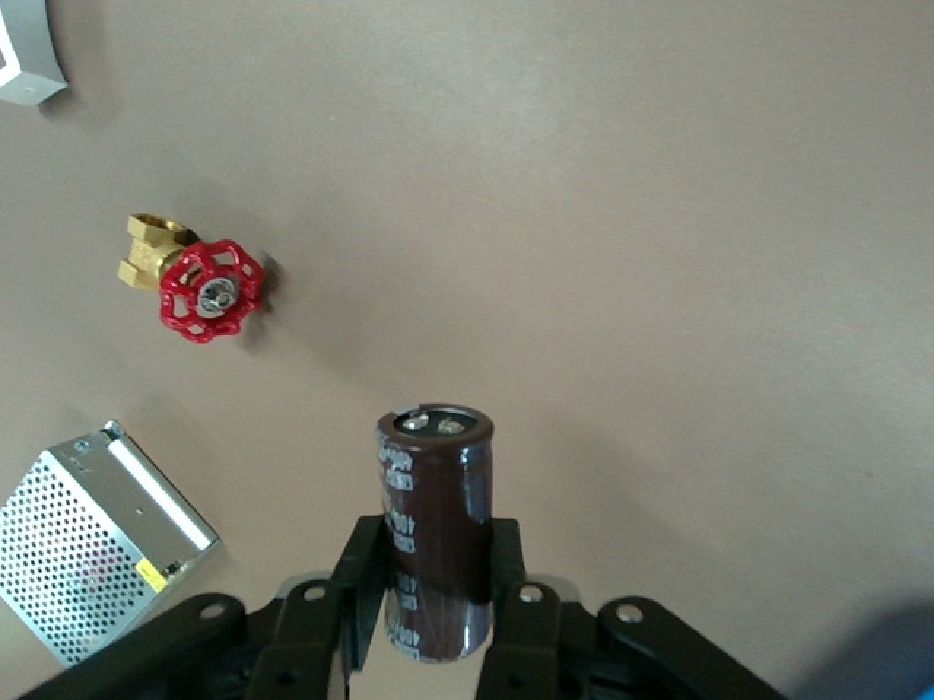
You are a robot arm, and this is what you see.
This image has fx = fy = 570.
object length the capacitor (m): 0.07
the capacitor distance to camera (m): 0.14
